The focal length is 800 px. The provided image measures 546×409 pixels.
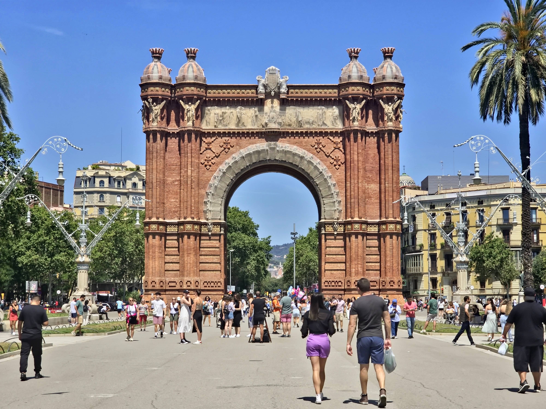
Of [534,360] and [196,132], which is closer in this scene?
[534,360]

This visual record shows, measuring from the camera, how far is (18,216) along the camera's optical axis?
169 feet

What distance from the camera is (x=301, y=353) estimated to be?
23.0 m

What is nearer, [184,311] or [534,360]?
[534,360]

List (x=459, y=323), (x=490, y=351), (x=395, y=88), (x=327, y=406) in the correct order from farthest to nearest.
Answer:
(x=395, y=88)
(x=459, y=323)
(x=490, y=351)
(x=327, y=406)

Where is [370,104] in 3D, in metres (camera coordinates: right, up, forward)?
(6.25, 6.41, 51.41)

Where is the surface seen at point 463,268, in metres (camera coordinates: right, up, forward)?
(11.27, -3.81, 47.69)

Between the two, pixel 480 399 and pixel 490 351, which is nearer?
pixel 480 399

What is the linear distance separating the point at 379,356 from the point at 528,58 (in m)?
25.3

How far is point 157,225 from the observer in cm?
5059

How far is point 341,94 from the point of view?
167 feet

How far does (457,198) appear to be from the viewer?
5678cm

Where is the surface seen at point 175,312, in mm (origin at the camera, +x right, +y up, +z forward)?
(-4271, -4751, 35344)

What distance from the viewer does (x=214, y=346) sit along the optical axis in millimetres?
25766

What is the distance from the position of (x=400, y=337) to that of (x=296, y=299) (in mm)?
13216

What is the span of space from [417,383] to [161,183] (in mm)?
36888

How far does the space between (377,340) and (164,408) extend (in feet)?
11.5

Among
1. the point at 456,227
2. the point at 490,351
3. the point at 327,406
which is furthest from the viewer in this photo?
the point at 456,227

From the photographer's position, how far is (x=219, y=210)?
51188 millimetres

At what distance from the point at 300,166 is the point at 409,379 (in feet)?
117

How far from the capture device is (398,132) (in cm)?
5078

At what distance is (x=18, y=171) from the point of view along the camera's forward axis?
148ft

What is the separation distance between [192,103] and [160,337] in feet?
74.2
